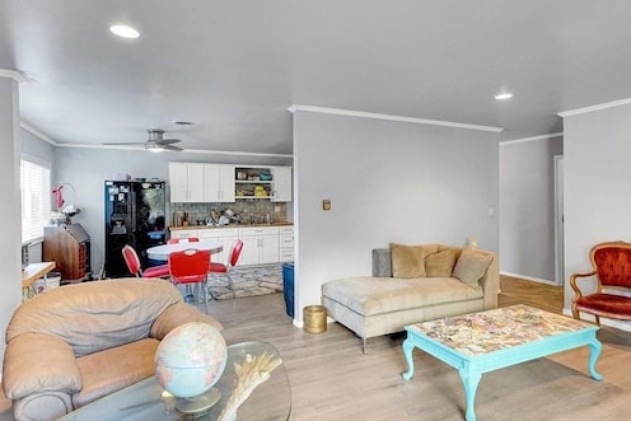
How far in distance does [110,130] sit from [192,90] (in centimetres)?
272

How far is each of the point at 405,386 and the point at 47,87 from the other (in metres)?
4.02

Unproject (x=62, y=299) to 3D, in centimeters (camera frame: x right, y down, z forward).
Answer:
(-165, 59, 262)

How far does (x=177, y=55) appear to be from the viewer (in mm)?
2763

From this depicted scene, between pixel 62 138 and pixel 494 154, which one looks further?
pixel 62 138

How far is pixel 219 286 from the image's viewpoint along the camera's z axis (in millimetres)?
6147

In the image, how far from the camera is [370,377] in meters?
2.97

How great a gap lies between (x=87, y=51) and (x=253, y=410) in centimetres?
257

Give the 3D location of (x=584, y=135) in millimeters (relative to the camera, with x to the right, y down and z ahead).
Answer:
(3068, -854, 4061)

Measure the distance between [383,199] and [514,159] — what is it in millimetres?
3230

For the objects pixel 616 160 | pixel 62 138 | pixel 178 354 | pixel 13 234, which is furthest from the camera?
pixel 62 138

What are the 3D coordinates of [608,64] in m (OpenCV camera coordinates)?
(2.27, -1.13, 2.74)

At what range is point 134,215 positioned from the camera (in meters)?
6.85

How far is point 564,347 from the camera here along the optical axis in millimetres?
2600

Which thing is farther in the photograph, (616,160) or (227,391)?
(616,160)

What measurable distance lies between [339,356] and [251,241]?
4823 mm

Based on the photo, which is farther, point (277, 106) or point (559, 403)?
point (277, 106)

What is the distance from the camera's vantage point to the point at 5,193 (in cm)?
317

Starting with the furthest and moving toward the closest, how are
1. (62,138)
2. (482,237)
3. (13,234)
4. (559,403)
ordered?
(62,138) → (482,237) → (13,234) → (559,403)

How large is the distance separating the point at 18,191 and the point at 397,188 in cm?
371

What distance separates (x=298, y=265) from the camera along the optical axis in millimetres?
4125

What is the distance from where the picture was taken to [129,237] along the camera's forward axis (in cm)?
683

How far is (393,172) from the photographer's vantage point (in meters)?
4.64
